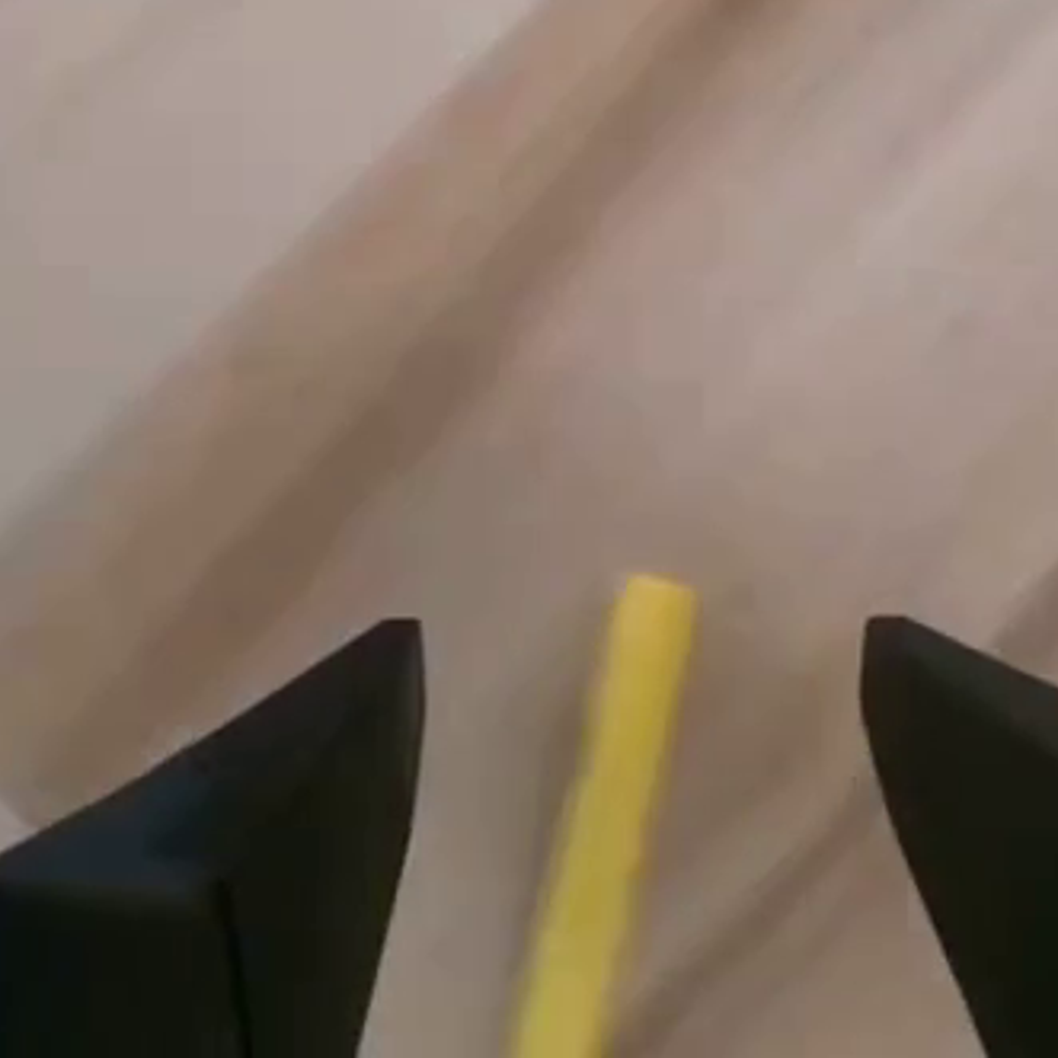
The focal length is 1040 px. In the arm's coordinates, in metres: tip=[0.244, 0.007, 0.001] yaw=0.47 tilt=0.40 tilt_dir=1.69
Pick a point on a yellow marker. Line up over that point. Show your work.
Yellow marker: at (596, 871)
Spot straight below the gripper: (631, 658)
Gap right in the picture ≈ -0.004 m
Gap up in the picture ≈ -0.026 m
Picture right, in the arm's axes = (cos(yaw), sin(yaw)) = (cos(0.47), sin(0.47)) = (0.892, 0.453)
Picture up, in the arm's axes = (-sin(yaw), cos(yaw)) = (-0.453, 0.892)
Move = gap right · picture right + gap up · picture up = -0.004 · (0.892, 0.453) + (-0.026) · (-0.453, 0.892) = (0.008, -0.025) m
Goal = tip + move = (0.244, 0.007) + (0.008, -0.025) = (0.252, -0.018) m
Length of the move = √(0.008² + (-0.025)²) = 0.026 m
Lined up to begin with (within 0.02 m)? 0.026 ≥ 0.02, so no
